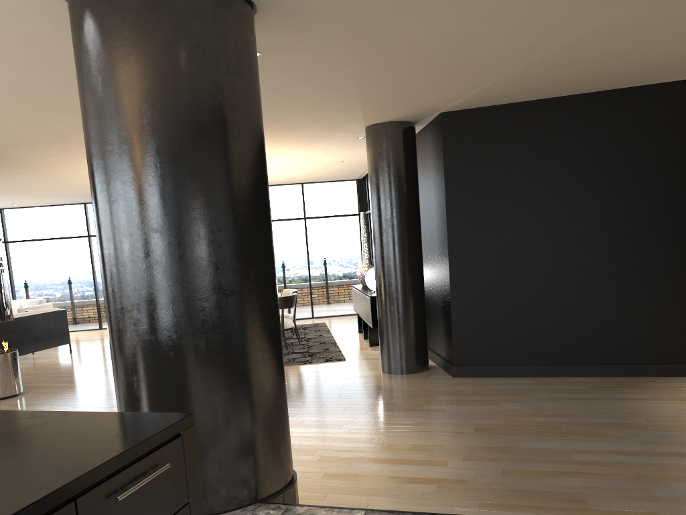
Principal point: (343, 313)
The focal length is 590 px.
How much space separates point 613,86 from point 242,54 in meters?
3.99

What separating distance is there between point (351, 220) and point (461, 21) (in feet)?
28.0

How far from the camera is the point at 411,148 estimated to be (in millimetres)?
6370

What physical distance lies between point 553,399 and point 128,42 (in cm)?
430

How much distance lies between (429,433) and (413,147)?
3.29 meters

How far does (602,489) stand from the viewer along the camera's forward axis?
134 inches

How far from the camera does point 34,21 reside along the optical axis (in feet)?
9.86

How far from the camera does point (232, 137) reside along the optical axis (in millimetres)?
2857

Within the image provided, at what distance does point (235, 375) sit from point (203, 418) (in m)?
0.25

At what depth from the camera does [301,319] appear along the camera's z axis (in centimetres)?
1213

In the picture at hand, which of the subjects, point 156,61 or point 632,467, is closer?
point 156,61

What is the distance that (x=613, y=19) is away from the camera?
3.62 meters

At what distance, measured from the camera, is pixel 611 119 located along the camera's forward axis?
218 inches

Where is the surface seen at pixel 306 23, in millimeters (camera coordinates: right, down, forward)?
(-204, -1625, 3305)

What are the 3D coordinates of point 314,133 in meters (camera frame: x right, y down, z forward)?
(-0.32, -2.02, 6.60)

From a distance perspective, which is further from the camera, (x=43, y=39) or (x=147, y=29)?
(x=43, y=39)

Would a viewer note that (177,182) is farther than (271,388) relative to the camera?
No

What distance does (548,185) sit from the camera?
5.77 meters

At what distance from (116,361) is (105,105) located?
119 cm

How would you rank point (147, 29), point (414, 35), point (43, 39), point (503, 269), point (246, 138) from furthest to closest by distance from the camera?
1. point (503, 269)
2. point (414, 35)
3. point (43, 39)
4. point (246, 138)
5. point (147, 29)

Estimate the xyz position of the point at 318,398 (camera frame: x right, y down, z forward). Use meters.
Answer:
(-0.24, 0.83, 5.83)

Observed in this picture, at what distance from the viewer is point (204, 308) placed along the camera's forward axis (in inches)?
111

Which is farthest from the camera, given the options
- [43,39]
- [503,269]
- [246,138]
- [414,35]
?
[503,269]
